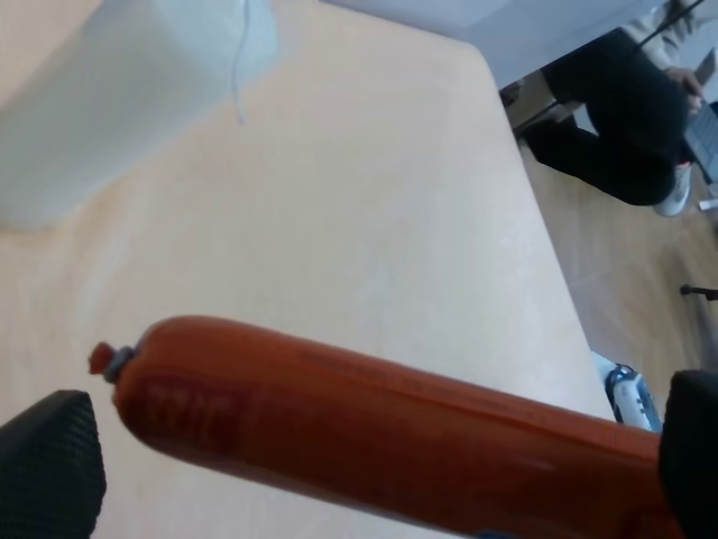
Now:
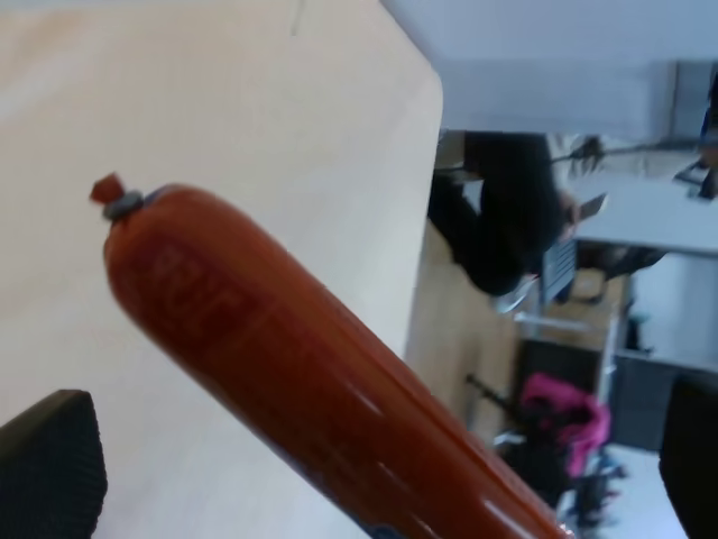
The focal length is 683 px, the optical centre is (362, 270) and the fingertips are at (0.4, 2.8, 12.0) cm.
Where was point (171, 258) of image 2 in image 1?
[157, 396]
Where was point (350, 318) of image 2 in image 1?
[368, 365]
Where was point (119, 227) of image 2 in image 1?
[115, 386]
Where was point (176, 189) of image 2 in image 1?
[153, 329]
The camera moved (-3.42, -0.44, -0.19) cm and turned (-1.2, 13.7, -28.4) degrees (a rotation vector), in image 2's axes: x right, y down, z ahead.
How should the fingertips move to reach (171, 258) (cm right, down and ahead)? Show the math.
Same point in image 1: (157, 396)
Lens distortion: small
Corrected for the turn = (157, 396) rotated by (1.2, -13.7, 28.4) degrees = (-69, 227)
Shift in x = -69 - 171 = -240 px
Pixels from centre = -69 - 362 = -431 px
Depth = (focal length * move right - pixels from centre * move ahead) / shift = (683 * (-3.42) - (-431) * (-0.19)) / (-240) = (-2335.86 - 81.89) / (-240) = -2417.75 / (-240) = 10.1 cm
Right of the camera = (x - centre x) * depth / focal length = (171 - 362) * 10.1 / 683 = -2.8 cm
Down from the camera = (y - centre y) * depth / focal length = (258 - 270) * 10.1 / 683 = -0.2 cm
From the fingertips = (right, down, depth) - fingertips = (-2.8, -0.2, 10.1) - (0.4, 2.8, 12.0) = (-3.2, -3.0, -1.9) cm
If I closed now, would that point be between the fingertips? no
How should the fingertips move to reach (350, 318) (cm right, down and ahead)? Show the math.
Same point in image 1: (368, 365)
Lens distortion: small
Corrected for the turn = (368, 365) rotated by (1.2, -13.7, 28.4) degrees = (164, 304)
Shift in x = 164 - 350 = -186 px
Pixels from centre = 164 - 362 = -198 px
Depth = (focal length * move right - pixels from centre * move ahead) / shift = (683 * (-3.42) - (-198) * (-0.19)) / (-186) = (-2335.86 - 37.62) / (-186) = -2373.48 / (-186) = 12.8 cm
Right of the camera = (x - centre x) * depth / focal length = (350 - 362) * 12.8 / 683 = -0.2 cm
Down from the camera = (y - centre y) * depth / focal length = (318 - 270) * 12.8 / 683 = 0.9 cm
From the fingertips = (right, down, depth) - fingertips = (-0.2, 0.9, 12.8) - (0.4, 2.8, 12.0) = (-0.6, -1.9, 0.8) cm
If I closed now, would that point be between the fingertips? no
